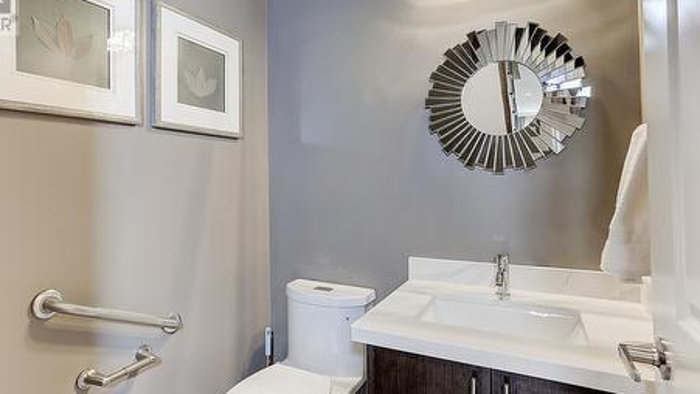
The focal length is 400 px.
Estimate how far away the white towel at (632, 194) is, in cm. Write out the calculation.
Endpoints: (639, 124), (639, 280)
Real size ≈ 38.0 cm
Size in the image = 280 − 124 = 156 px
Depth = focal length × real size / size in the image = 400 × 38.0 / 156 = 97.4 cm
